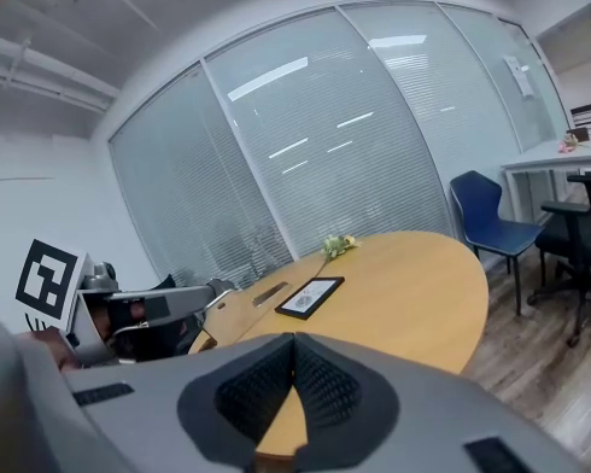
point (410,226) z distance from camera: 41.6in
point (456,186) ↔ point (192,245) distance: 71.8in
point (456,186) observed depth: 36.8in
point (374,80) distance from viewpoint: 36.0in
distance from camera to point (392,234): 31.5in
point (204,192) observed depth: 43.9in
sensor-to-point (379,103) distance: 37.1in
